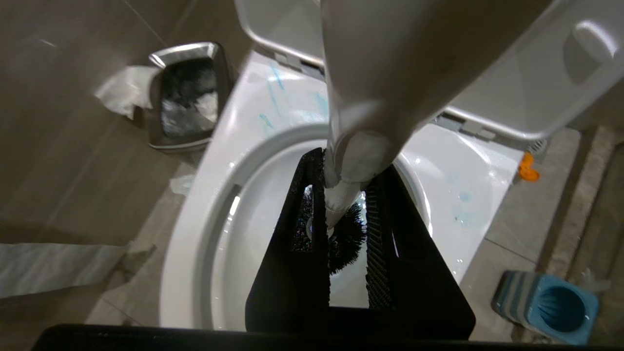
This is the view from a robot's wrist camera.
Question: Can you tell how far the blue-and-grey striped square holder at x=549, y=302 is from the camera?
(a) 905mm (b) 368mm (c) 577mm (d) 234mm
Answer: c

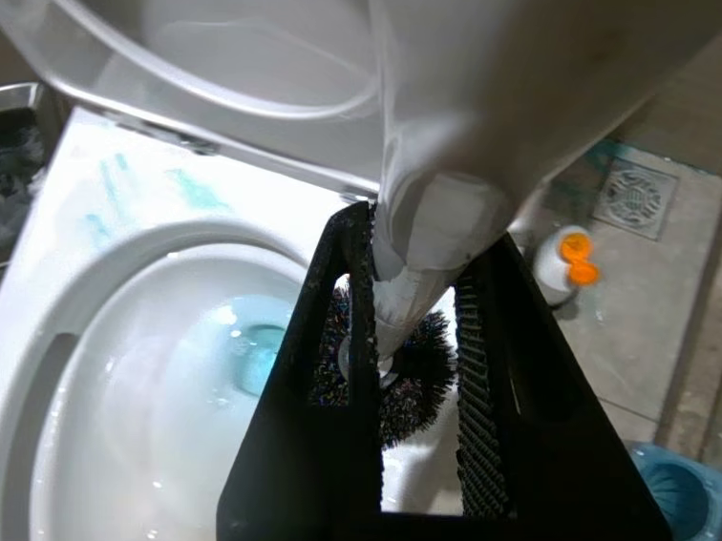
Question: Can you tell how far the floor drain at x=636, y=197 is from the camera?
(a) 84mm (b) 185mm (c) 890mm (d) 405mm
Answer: c

